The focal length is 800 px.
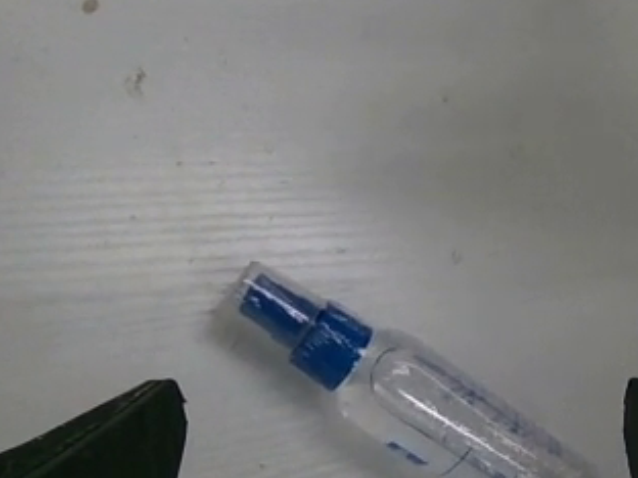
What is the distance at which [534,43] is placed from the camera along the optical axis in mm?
322

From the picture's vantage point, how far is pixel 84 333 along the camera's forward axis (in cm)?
24.0

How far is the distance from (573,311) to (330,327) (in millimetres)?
108

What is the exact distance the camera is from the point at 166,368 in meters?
0.244

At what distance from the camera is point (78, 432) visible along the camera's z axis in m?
0.118

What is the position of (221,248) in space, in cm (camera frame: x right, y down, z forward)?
(-3.0, 0.3, 26.0)

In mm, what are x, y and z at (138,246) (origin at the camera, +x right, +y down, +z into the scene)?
(-54, 3, 252)

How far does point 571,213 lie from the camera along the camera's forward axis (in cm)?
30.4

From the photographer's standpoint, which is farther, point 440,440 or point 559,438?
point 559,438

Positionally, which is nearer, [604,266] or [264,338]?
[264,338]

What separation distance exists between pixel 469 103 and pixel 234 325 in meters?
0.125

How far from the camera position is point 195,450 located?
239 mm

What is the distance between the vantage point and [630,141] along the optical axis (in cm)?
32.3

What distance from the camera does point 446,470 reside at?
23.7 cm

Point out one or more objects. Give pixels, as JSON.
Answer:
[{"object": "clear spray bottle", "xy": [424, 432]}]

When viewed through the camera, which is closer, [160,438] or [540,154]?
[160,438]

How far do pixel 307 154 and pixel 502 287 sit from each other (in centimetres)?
8.4

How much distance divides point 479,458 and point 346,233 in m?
0.088
